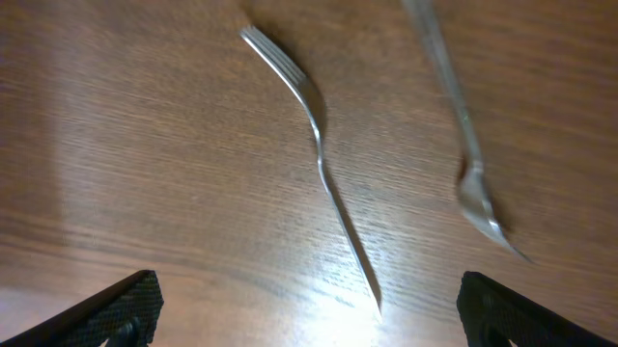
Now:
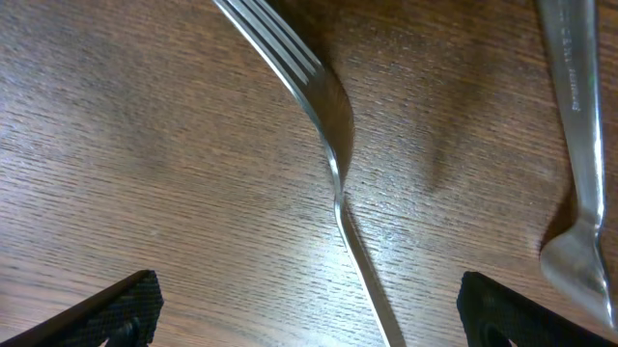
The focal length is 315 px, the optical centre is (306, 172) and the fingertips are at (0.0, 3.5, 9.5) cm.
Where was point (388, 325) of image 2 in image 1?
[365, 266]
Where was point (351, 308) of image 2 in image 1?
[335, 253]
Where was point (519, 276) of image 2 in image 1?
[446, 216]
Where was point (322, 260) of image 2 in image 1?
[313, 212]
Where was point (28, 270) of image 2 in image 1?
[97, 237]
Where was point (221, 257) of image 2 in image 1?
[241, 215]
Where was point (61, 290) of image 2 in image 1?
[120, 253]
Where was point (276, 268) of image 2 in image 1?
[280, 221]
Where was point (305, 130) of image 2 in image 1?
[298, 118]
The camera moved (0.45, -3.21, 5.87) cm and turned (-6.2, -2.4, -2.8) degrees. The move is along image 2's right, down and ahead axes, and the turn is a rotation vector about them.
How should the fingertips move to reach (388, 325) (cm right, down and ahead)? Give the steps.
Match in image 1: (365, 266)
Lens distortion: small
Without the rotation = (365, 266) rotated by (6.2, 2.4, 2.8) degrees = (373, 234)
Parallax in y = 234 − 325 = -91 px
Pixels from centre = 234 − 172 = 62 px
Depth = (focal length × move down − pixels from centre × move ahead) ÷ parallax = (315 × (-3.21) − 62 × 5.87) ÷ (-91) = (-1011.15 − 363.94) ÷ (-91) = -1375.09 ÷ (-91) = 15.1 cm
Right of the camera = (x − centre x) × depth ÷ focal length = (388 − 306) × 15.1 ÷ 315 = 3.9 cm
Down from the camera = (y − centre y) × depth ÷ focal length = (325 − 172) × 15.1 ÷ 315 = 7.3 cm
Offset = (right, down, depth) − fingertips = (3.9, 7.3, 15.1) − (0.0, 3.5, 9.5) = (3.9, 3.8, 5.6) cm
Between the fingers? no
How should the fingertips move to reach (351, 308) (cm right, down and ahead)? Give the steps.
Match in image 1: (335, 253)
Lens distortion: small
Without the rotation = (335, 253) rotated by (6.2, 2.4, 2.8) degrees = (344, 219)
Parallax in y = 219 − 308 = -89 px
Pixels from centre = 219 − 172 = 47 px
Depth = (focal length × move down − pixels from centre × move ahead) ÷ parallax = (315 × (-3.21) − 47 × 5.87) ÷ (-89) = (-1011.15 − 275.89) ÷ (-89) = -1287.04 ÷ (-89) = 14.5 cm
Right of the camera = (x − centre x) × depth ÷ focal length = (351 − 306) × 14.5 ÷ 315 = 2.1 cm
Down from the camera = (y − centre y) × depth ÷ focal length = (308 − 172) × 14.5 ÷ 315 = 6.3 cm
Offset = (right, down, depth) − fingertips = (2.1, 6.3, 14.5) − (0.0, 3.5, 9.5) = (2.1, 2.8, 5.0) cm
Between the fingers? no
